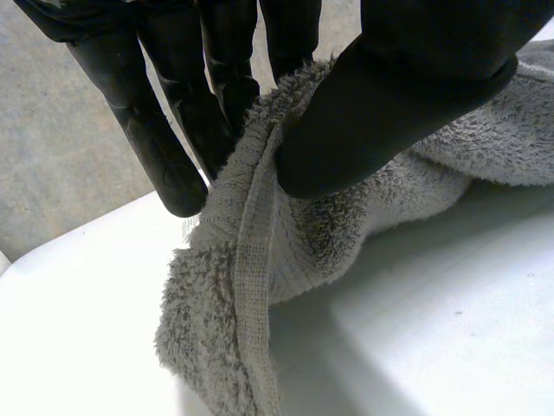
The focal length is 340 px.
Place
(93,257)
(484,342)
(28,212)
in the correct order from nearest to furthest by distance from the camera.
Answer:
(484,342) < (93,257) < (28,212)

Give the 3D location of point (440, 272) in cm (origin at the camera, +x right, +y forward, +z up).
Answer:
(9.0, 18.8, -3.4)

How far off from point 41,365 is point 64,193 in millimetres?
398

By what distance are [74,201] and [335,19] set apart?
2.002 ft

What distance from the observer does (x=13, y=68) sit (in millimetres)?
523

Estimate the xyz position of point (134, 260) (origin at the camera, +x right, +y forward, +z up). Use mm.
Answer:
(-169, 401, -59)

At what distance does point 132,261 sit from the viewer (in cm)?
40.0

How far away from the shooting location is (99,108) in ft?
1.90

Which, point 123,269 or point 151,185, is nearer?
point 123,269

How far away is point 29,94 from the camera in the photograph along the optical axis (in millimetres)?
540

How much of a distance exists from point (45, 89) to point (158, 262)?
391 millimetres

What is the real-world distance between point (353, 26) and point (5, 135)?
66.8 cm

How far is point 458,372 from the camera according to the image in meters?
0.14

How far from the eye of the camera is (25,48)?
0.52 metres

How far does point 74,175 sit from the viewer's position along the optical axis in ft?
1.95

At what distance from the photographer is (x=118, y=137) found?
602mm

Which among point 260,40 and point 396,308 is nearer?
point 396,308

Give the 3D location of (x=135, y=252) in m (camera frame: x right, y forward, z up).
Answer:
(-0.177, 0.421, -0.052)

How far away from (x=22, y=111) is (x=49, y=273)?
0.28 meters

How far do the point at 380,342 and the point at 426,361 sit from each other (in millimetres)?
22

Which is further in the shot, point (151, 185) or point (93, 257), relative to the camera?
point (151, 185)

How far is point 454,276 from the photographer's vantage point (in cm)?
18.2

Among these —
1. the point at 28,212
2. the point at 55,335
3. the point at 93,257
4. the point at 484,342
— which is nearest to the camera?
the point at 484,342
